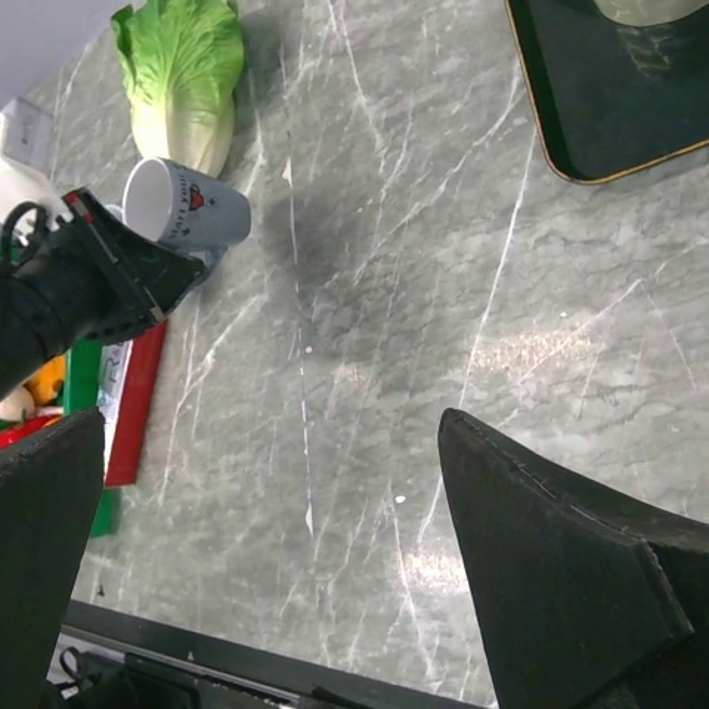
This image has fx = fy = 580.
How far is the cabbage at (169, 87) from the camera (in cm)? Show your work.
Actual span ≈ 10.1 cm
Edge pixels: (126, 87), (234, 87)
Span in the image = 234 − 126 = 108 px
Depth = focal length × actual span ÷ span in the image = 580 × 10.1 ÷ 108 = 54.2 cm
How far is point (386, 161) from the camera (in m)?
0.45
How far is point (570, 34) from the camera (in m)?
0.37
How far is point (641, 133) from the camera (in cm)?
33.9
